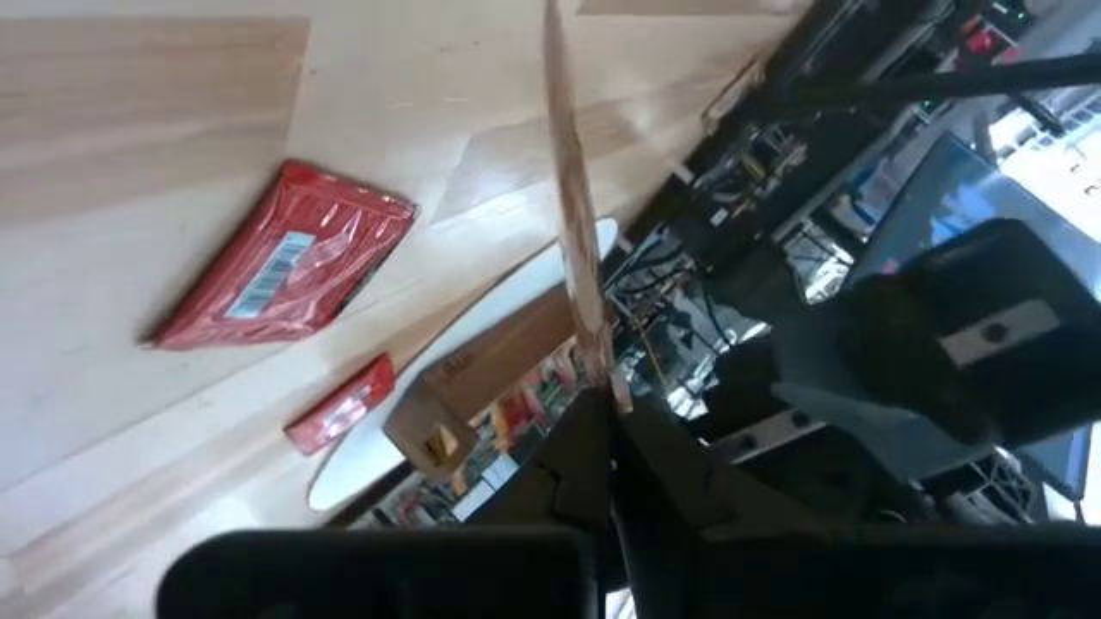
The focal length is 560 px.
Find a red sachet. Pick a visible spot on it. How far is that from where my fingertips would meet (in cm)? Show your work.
Where the fingertips would meet: pixel (606, 408), depth ≈ 10.9 cm
Red sachet: pixel (362, 394), depth ≈ 30.8 cm
Ahead = object depth − fingertip depth = 30.8 − 10.9 = 19.9 cm
Right of the fingertips ≈ -11.5 cm
Down from the fingertips ≈ 2.6 cm
Straight-line distance = √(ahead² + right² + down²) = √(19.9² + (-11.5)² + 2.6²) = 23.1 cm
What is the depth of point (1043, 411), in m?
0.157
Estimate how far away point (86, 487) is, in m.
0.175
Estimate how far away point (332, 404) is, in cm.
28.6
